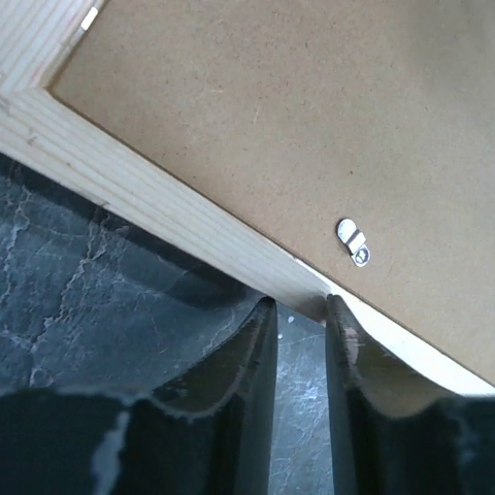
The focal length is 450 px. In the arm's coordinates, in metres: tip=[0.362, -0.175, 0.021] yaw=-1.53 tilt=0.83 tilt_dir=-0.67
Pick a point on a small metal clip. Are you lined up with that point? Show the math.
Small metal clip: pixel (351, 236)
Going straight down, the gripper lands at: (295, 302)
Gap right in the image ≈ 0.031 m
Gap up in the image ≈ 0.017 m
Image right, in the arm's axes = (cos(yaw), sin(yaw)) = (cos(-1.53), sin(-1.53)) = (0.041, -0.999)
Image up, in the arm's axes = (-sin(yaw), cos(yaw)) = (0.999, 0.041)
Move = gap right * image right + gap up * image up = 0.031 * (0.041, -0.999) + 0.017 * (0.999, 0.041) = (0.018, -0.030) m
New position = tip + move = (0.362, -0.175) + (0.018, -0.030) = (0.380, -0.205) m
Distance to move = sqrt(0.018^2 + (-0.030)^2) = 0.035 m
Lined up (within 0.02 m)? 0.035 >= 0.02, so no
